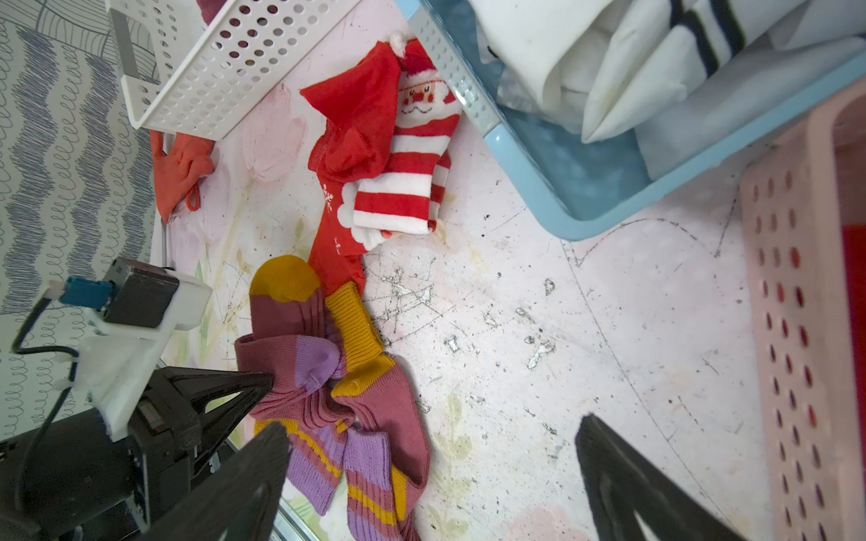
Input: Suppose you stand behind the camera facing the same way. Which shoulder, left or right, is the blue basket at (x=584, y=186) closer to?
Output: Right.
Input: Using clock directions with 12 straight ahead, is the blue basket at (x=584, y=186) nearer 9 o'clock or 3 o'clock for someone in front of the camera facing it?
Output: 9 o'clock.
